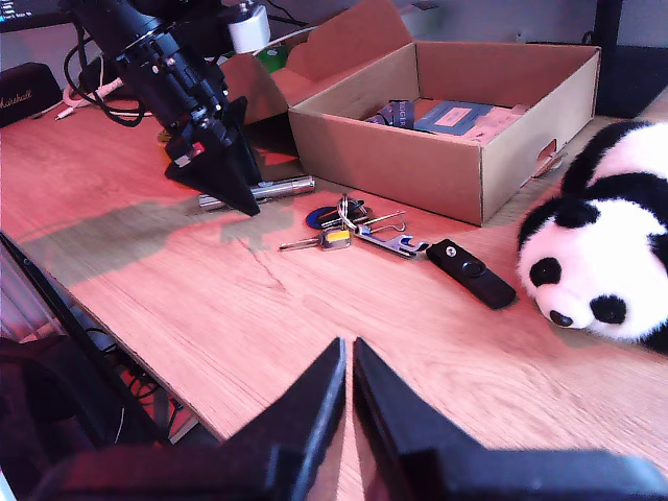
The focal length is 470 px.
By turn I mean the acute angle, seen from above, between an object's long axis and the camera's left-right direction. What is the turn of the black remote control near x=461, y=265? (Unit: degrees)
61
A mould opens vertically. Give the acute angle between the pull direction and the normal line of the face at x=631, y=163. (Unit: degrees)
28
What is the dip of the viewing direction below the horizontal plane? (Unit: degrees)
37
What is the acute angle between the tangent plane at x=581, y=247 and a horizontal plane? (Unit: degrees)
46
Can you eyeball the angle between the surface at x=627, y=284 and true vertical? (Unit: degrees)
25
